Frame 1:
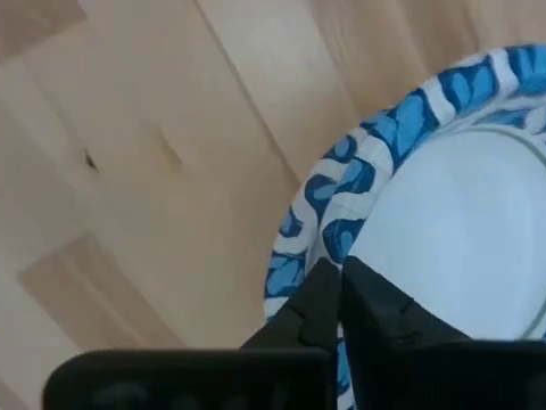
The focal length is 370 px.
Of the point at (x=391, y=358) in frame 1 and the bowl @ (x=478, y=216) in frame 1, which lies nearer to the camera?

the point at (x=391, y=358) in frame 1

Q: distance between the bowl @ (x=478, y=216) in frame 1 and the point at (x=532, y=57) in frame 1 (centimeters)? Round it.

8 centimetres

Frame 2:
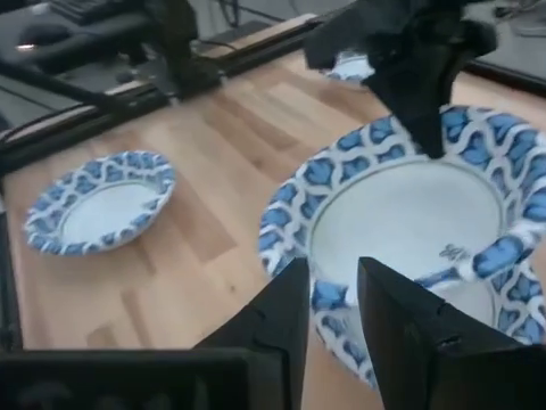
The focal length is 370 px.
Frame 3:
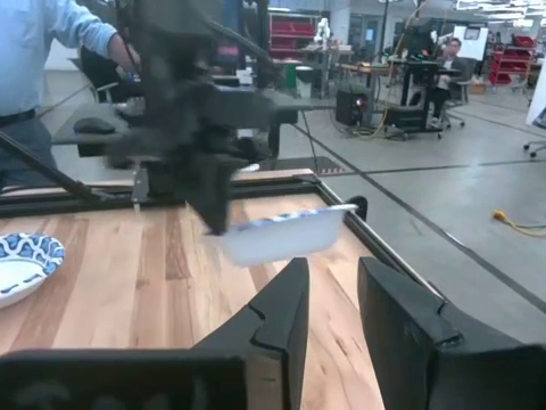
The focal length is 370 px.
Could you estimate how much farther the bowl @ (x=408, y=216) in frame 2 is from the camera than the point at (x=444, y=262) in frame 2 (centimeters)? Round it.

4 centimetres

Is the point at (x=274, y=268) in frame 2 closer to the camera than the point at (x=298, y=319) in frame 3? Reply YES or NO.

NO

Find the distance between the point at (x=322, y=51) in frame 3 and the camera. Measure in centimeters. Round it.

509 centimetres

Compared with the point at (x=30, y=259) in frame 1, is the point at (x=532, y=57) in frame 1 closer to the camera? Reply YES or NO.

YES

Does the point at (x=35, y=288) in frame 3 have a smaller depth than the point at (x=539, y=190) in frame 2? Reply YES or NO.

NO

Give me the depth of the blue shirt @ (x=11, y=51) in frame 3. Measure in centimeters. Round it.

126 centimetres

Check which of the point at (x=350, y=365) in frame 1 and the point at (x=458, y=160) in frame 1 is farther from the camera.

the point at (x=458, y=160) in frame 1

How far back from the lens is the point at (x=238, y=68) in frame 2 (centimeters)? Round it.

76 centimetres

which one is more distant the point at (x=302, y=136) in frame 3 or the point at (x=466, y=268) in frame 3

the point at (x=302, y=136) in frame 3

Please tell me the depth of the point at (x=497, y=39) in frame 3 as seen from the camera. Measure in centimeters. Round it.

474 centimetres

